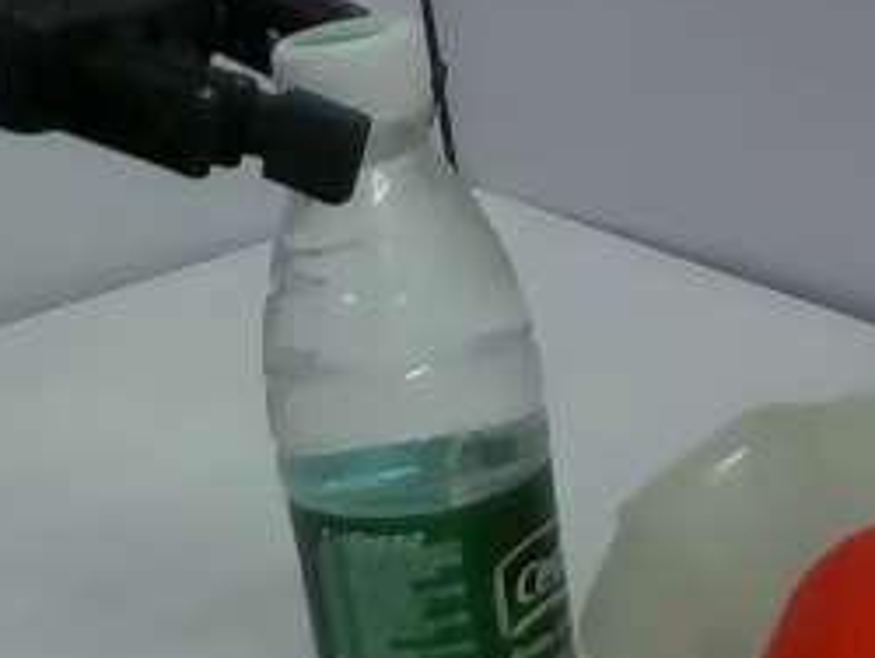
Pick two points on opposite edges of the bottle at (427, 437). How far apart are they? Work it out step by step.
Real size ≈ 5.6 cm
Edge pixels: (282, 455), (542, 423)
Size in the image = √((542 − 282)² + (455 − 423)²) = 262 px
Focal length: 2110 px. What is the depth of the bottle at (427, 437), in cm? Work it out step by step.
Depth = focal length × real size / size in the image = 2110 × 5.6 / 262 = 45.1 cm
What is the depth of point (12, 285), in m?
0.940
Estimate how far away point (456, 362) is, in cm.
44.2
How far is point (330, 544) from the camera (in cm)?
45.8
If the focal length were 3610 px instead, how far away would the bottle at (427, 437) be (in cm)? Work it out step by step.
Depth = focal length × real size / size in the image = 3610 × 5.6 / 262 = 77.2 cm
